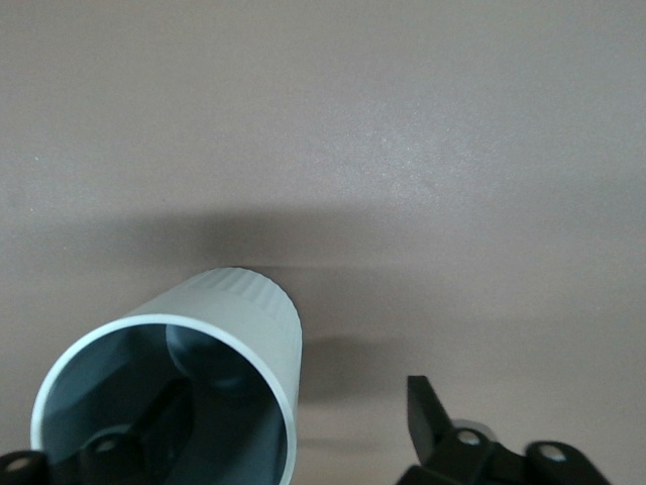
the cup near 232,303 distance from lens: 6.0 inches
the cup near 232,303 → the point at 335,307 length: 2.9 inches
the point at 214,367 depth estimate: 8.5 inches
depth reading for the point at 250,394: 8.5 inches
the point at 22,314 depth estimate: 8.4 inches
